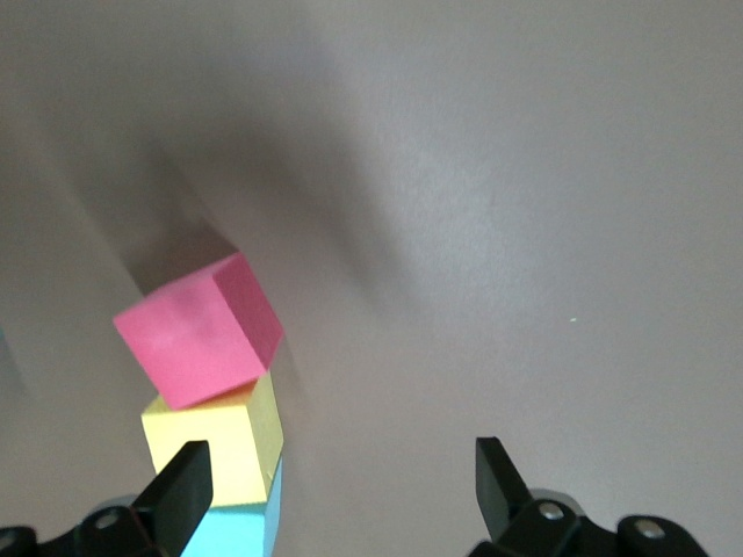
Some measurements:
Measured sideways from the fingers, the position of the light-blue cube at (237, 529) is 7 centimetres left.
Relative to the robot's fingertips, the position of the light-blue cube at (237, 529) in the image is lower.
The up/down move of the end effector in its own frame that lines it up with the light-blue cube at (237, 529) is 10 centimetres down.
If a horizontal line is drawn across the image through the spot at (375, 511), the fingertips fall above it.
